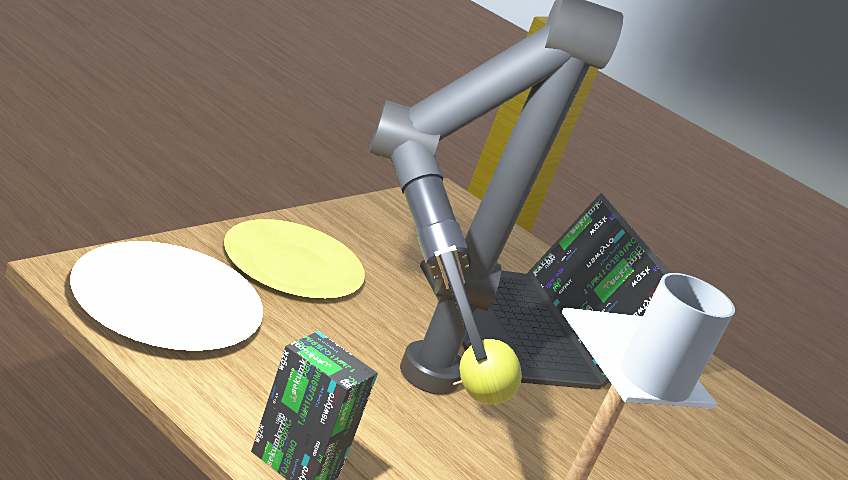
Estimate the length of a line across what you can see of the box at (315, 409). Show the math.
Physical size ≈ 10.8 cm
Edges: (270, 393), (357, 425)
Size in the image = √((357 - 270)² + (425 - 393)²) = 93 px
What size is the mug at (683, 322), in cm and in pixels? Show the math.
Physical size ≈ 12.9 cm
Edges: (649, 393), (704, 282)
Size in the image = √((704 - 649)² + (393 - 282)²) = 124 px
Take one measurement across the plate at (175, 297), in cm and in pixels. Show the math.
Physical size ≈ 26.3 cm
Edges: (71, 272), (261, 319)
Size in the image = √((261 - 71)² + (319 - 272)²) = 196 px
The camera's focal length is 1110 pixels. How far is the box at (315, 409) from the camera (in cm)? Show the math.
Depth = focal length × physical size / size in the image = 1110 × 10.8 / 93 = 128.9 cm
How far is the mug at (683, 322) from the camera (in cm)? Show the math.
Depth = focal length × physical size / size in the image = 1110 × 12.9 / 124 = 115.5 cm
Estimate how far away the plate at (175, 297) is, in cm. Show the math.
Depth = focal length × physical size / size in the image = 1110 × 26.3 / 196 = 148.9 cm
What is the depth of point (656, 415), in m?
1.72
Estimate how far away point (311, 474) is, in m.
1.28
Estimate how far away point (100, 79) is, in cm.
386.3
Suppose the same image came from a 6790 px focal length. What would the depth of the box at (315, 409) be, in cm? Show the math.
Depth = focal length × physical size / size in the image = 6790 × 10.8 / 93 = 788.5 cm
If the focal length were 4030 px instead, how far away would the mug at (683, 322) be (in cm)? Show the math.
Depth = focal length × physical size / size in the image = 4030 × 12.9 / 124 = 419.2 cm
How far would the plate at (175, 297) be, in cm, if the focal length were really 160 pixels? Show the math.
Depth = focal length × physical size / size in the image = 160 × 26.3 / 196 = 21.5 cm
